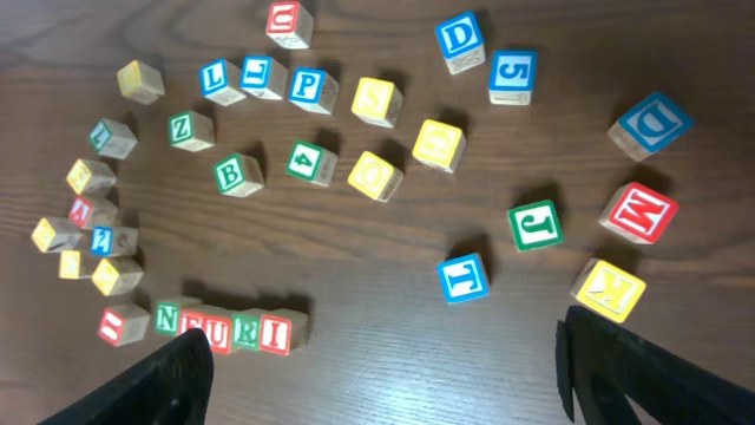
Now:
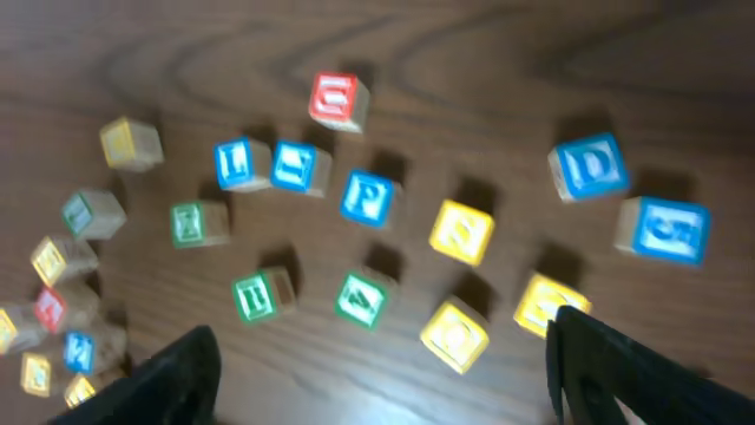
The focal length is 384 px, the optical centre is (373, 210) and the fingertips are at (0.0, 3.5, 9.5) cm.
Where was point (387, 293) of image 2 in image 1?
[325, 154]
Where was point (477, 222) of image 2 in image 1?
[383, 88]
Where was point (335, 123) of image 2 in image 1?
[287, 40]
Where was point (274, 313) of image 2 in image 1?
[244, 185]
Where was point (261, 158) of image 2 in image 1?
[234, 74]
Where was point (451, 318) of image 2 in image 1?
[369, 161]
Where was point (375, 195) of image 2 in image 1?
[312, 81]
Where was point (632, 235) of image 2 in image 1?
[490, 80]
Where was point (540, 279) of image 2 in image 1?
[432, 122]
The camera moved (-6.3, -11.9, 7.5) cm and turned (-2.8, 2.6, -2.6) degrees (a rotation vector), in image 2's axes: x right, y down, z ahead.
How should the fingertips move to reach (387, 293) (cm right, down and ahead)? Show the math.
Match in image 1: (325, 154)
Lens distortion: small
Corrected for the turn = (325, 154) rotated by (2.8, -2.6, 2.6) degrees = (310, 132)
Disparity in y = 132 - 293 = -161 px
Pixels from centre = 132 - 210 = -78 px
Depth = (focal length × move down - pixels from centre × move ahead) / disparity = (384 × (-11.9) - (-78) × 7.5) / (-161) = (-4569.6 - (-585)) / (-161) = -3984.6 / (-161) = 24.7 cm
Right of the camera = (x - centre x) × depth / focal length = (387 - 373) × 24.7 / 384 = 0.9 cm
Down from the camera = (y - centre y) × depth / focal length = (293 - 210) × 24.7 / 384 = 5.3 cm
From the fingertips = (right, down, depth) - fingertips = (0.9, 5.3, 24.7) - (0.0, 3.5, 9.5) = (0.9, 1.8, 15.2) cm
If I closed now, would that point be between the fingertips? no
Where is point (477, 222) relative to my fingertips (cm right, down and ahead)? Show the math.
Match in image 1: (383, 88)
Lens distortion: small
Corrected for the turn = (383, 88) rotated by (2.8, -2.6, 2.6) degrees = (372, 67)
Disparity in y = 67 - 222 = -155 px
Pixels from centre = 67 - 210 = -143 px
Depth = (focal length × move down - pixels from centre × move ahead) / disparity = (384 × (-11.9) - (-143) × 7.5) / (-155) = (-4569.6 - (-1072.5)) / (-155) = -3497.1 / (-155) = 22.6 cm
Right of the camera = (x - centre x) × depth / focal length = (477 - 373) × 22.6 / 384 = 6.1 cm
Down from the camera = (y - centre y) × depth / focal length = (222 - 210) × 22.6 / 384 = 0.7 cm
From the fingertips = (right, down, depth) - fingertips = (6.1, 0.7, 22.6) - (0.0, 3.5, 9.5) = (6.1, -2.8, 13.1) cm
If I closed now, would that point be between the fingertips? no
